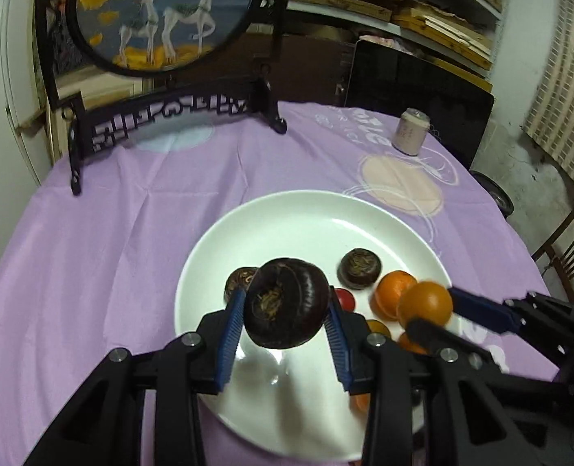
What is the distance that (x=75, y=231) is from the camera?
233mm

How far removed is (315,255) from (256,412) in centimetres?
15.9

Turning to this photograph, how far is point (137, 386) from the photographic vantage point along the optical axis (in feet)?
0.199

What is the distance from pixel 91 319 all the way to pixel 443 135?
62.40 inches

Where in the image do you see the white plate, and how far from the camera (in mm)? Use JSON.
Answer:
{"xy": [303, 215], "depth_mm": 270}

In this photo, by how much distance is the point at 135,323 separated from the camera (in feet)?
0.592

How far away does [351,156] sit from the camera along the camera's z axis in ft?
1.372

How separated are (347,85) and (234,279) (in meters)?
1.098

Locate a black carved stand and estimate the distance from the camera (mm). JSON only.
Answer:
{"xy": [168, 109], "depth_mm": 357}

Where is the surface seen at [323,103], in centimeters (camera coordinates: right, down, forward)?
(17.6, -61.2, 106.9)

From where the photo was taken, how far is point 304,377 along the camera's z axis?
0.174 meters

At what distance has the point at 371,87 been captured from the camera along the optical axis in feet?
3.156

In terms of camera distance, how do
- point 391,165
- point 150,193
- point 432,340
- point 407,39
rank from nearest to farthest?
point 432,340 → point 150,193 → point 391,165 → point 407,39

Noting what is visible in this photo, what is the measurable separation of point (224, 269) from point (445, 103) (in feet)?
4.617

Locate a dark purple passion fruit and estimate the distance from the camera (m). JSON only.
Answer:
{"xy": [287, 301], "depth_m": 0.100}

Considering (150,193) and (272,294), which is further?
(150,193)

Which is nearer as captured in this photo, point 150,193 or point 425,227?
point 150,193

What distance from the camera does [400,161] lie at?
17.11 inches

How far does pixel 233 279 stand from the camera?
0.199 meters

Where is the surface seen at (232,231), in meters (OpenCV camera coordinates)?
(-0.051, -0.002, 0.232)
